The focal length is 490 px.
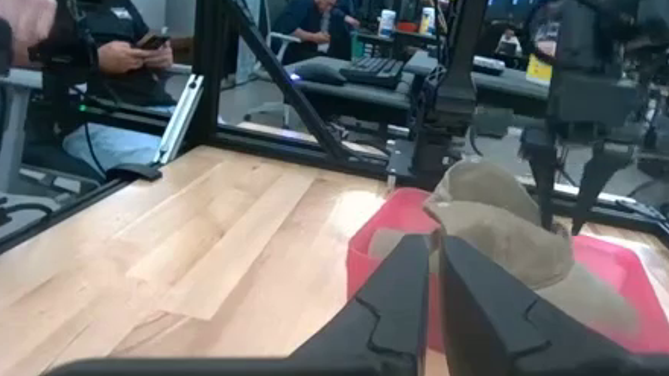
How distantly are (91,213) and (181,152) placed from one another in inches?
9.29

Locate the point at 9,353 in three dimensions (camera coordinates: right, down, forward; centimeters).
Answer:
(-20.8, 10.7, 34.5)

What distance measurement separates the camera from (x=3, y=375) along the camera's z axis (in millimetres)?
328

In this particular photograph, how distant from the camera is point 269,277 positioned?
472mm

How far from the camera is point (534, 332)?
6.2cm

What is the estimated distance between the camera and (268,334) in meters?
0.394

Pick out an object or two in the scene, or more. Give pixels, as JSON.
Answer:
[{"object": "hat", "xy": [507, 221]}]

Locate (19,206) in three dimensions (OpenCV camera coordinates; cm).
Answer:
(-29.8, 1.7, 50.3)

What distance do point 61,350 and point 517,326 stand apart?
0.365 meters

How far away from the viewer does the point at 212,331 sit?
39.0 cm

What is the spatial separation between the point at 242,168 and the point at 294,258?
0.859 ft

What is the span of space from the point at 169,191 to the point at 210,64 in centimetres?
24.1

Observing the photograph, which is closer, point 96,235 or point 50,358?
point 50,358

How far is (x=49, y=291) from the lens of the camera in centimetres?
41.1

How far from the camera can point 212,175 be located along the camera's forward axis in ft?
2.273

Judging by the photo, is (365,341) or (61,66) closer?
(365,341)

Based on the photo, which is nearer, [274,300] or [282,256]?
[274,300]

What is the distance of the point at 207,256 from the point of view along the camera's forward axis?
1.618 ft
